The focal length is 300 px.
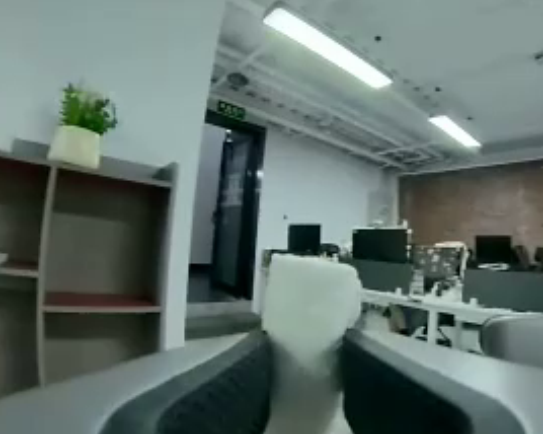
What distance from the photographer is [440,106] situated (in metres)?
2.908

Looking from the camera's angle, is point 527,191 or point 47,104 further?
point 527,191

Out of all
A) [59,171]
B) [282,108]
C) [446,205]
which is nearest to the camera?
[59,171]

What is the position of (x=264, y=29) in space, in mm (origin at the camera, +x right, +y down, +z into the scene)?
(-74, -1428, 2077)

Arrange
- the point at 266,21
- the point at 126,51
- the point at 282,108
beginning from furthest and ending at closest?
1. the point at 282,108
2. the point at 266,21
3. the point at 126,51

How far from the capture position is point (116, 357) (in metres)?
0.677

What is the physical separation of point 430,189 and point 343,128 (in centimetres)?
180.2

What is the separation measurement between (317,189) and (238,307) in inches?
70.28

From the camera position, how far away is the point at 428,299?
1.944 m

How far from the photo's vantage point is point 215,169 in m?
4.039

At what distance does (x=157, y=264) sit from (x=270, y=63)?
90.64 inches

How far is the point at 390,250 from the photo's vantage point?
2.268 m

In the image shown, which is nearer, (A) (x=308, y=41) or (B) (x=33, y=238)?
(B) (x=33, y=238)

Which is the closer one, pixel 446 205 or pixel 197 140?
pixel 197 140

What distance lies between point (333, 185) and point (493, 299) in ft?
9.070

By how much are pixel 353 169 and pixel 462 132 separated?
176.4 centimetres

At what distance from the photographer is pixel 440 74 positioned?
7.686 feet

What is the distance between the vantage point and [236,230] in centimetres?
367.8

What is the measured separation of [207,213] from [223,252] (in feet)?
1.909

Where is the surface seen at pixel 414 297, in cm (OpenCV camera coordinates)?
(100.6, 59.0, 202.4)

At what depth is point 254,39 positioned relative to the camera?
2211 millimetres

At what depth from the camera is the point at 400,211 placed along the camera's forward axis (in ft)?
15.442

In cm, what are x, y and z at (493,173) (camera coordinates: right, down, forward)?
(310.7, -56.0, 361.9)
